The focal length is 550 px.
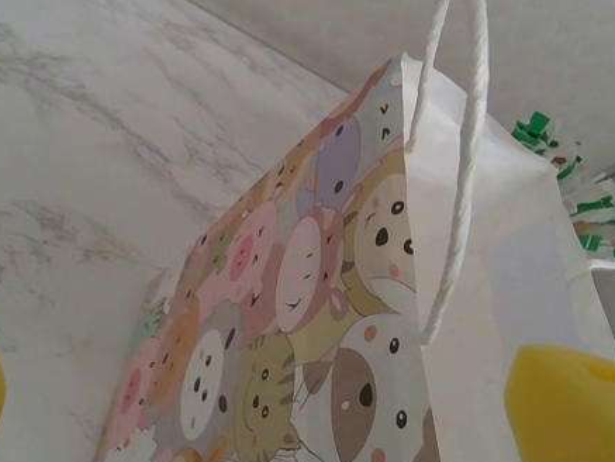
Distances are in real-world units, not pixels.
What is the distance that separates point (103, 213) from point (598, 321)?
332 mm

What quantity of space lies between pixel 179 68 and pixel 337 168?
37.2 centimetres

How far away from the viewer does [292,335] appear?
20.8 cm

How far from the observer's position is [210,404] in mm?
239

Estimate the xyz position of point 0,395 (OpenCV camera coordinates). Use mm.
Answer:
(-55, 29, 94)

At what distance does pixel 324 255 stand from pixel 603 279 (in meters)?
0.88

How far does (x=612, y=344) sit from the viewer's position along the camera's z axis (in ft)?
0.78

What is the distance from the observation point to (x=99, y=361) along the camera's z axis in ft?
1.20

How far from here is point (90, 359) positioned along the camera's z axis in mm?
361

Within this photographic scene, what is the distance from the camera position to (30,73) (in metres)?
0.42

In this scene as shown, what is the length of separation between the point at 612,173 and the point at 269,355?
92.6cm

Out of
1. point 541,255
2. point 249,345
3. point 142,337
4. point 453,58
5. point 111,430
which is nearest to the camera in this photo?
point 249,345

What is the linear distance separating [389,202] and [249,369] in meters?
0.09

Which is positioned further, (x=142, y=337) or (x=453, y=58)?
(x=453, y=58)

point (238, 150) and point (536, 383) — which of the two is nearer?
point (536, 383)

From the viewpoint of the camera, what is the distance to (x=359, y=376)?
0.17 meters

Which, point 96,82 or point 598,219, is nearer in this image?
point 96,82

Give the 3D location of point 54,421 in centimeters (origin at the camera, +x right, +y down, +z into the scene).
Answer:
(-15.7, 11.8, 33.0)

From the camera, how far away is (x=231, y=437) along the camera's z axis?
0.21 m

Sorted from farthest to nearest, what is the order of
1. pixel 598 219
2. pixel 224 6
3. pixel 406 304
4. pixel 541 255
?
pixel 224 6 > pixel 598 219 > pixel 541 255 > pixel 406 304

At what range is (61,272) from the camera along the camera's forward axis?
37.2cm

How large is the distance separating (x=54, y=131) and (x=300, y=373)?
32.5 centimetres

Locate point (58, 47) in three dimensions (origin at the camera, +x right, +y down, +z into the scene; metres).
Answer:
(-0.220, -0.163, 0.457)
